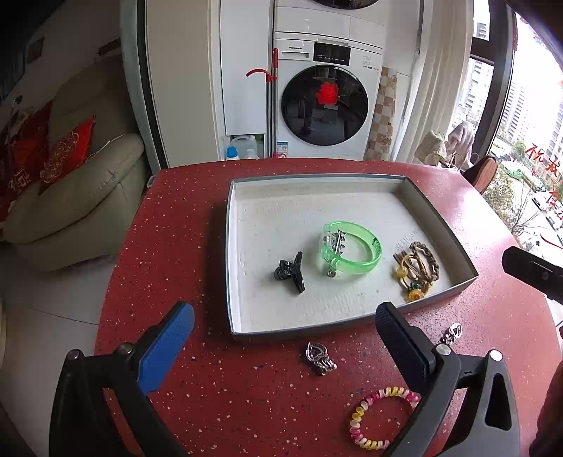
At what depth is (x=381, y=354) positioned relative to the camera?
174mm

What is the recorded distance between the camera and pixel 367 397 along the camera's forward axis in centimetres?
14.5

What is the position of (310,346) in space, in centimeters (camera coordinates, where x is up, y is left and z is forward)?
(-9.5, -2.4, 17.8)

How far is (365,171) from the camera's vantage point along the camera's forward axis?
39.6 cm

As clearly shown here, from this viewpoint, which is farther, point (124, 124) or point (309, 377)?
point (124, 124)

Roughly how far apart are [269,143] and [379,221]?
3.064 ft

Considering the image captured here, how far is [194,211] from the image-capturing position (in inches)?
11.88

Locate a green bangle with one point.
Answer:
[368, 255]

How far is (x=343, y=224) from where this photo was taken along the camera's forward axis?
26.1 cm

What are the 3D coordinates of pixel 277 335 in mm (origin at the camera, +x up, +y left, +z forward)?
(-76, 5, 163)

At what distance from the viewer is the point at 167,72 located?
0.56 meters

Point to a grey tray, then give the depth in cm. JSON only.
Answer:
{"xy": [231, 246], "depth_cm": 22.7}

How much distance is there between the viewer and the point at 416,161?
1042 millimetres

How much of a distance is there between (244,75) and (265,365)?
1209 millimetres

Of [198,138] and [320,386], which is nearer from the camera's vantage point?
[320,386]

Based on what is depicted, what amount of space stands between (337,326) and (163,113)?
0.98 m

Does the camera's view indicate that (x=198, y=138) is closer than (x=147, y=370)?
No

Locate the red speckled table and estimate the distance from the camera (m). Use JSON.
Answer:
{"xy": [169, 253], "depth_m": 0.250}

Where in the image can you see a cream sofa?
(81, 197)

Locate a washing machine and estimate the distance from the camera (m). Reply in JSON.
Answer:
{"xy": [324, 105], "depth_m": 1.013}

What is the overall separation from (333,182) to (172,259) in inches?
9.95

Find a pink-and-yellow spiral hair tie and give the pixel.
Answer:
[366, 422]

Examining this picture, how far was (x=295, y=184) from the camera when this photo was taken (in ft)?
1.01
